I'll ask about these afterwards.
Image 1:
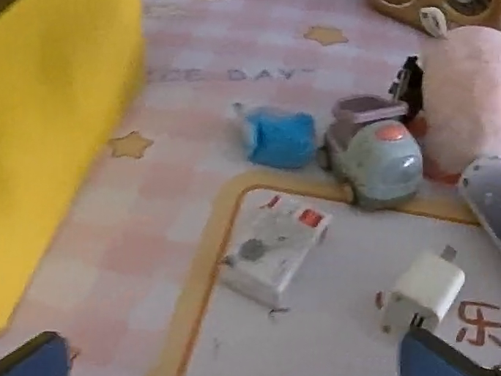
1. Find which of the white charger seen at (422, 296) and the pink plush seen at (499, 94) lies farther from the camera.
the pink plush
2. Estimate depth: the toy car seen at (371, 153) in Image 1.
27.1 centimetres
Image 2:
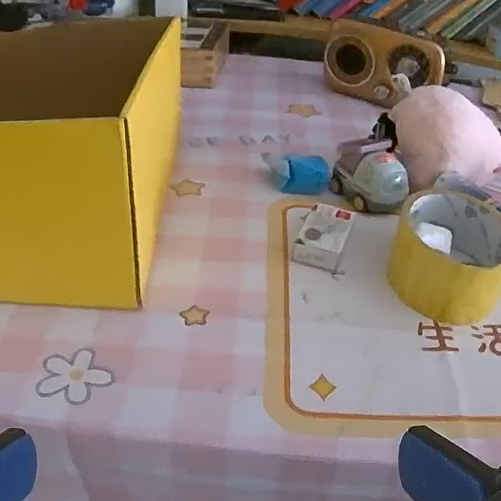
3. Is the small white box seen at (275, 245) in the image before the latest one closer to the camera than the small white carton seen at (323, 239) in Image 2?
yes
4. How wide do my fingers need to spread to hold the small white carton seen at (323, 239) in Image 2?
3.1 centimetres
